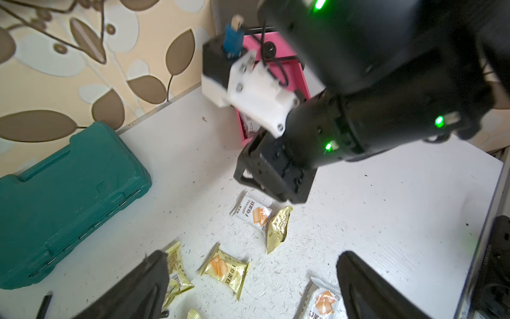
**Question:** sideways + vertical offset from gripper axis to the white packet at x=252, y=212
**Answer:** 0.003 metres left, then 0.150 metres down.

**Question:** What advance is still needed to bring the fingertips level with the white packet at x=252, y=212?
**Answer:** 0.197 metres.

